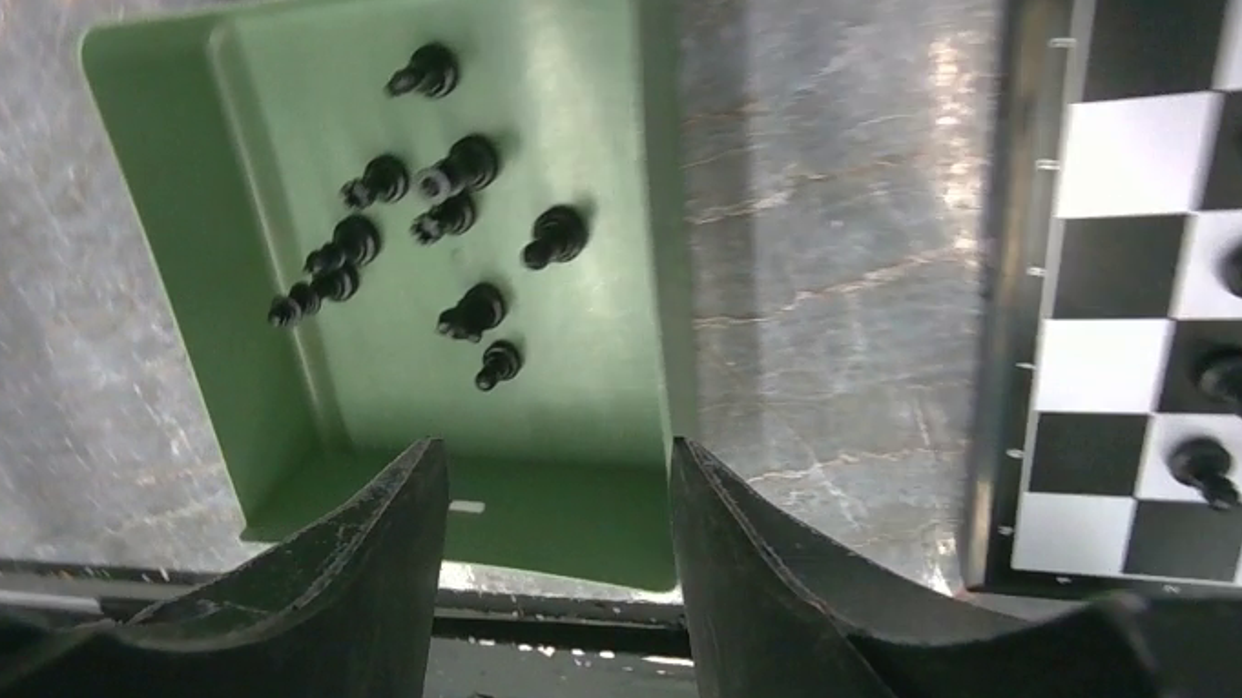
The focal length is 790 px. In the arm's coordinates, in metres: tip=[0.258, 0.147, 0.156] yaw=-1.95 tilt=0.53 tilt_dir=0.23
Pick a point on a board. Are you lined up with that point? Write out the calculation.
Board: at (1111, 166)
Going straight down, the gripper lands at: (666, 281)
Offset right in the picture ≈ 0.116 m
Offset up in the picture ≈ 0.036 m
Picture right, in the arm's axes = (cos(yaw), sin(yaw)) = (cos(-1.95), sin(-1.95)) = (-0.370, -0.929)
Picture up, in the arm's axes = (-sin(yaw), cos(yaw)) = (0.929, -0.370)
Move = offset right × picture right + offset up × picture up = 0.116 × (-0.370, -0.929) + 0.036 × (0.929, -0.370) = (-0.009, -0.121) m
Goal = tip + move = (0.258, 0.147) + (-0.009, -0.121) = (0.249, 0.026) m
Distance to move = √((-0.009)² + (-0.121)²) = 0.121 m
Lined up (within 0.02 m)? 0.121 ≥ 0.02, so no
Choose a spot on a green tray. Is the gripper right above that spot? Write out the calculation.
Green tray: at (163, 130)
Going straight down, the gripper lands at: (666, 281)
Offset right in the picture ≈ -0.185 m
Offset up in the picture ≈ 0.035 m
Picture right, in the arm's axes = (cos(yaw), sin(yaw)) = (cos(-1.95), sin(-1.95)) = (-0.370, -0.929)
Picture up, in the arm's axes = (-sin(yaw), cos(yaw)) = (0.929, -0.370)
Move = offset right × picture right + offset up × picture up = -0.185 × (-0.370, -0.929) + 0.035 × (0.929, -0.370) = (0.101, 0.159) m
Goal = tip + move = (0.258, 0.147) + (0.101, 0.159) = (0.359, 0.306) m
Distance to move = √(0.101² + 0.159²) = 0.188 m
Lined up (within 0.02 m)? 0.188 ≥ 0.02, so no
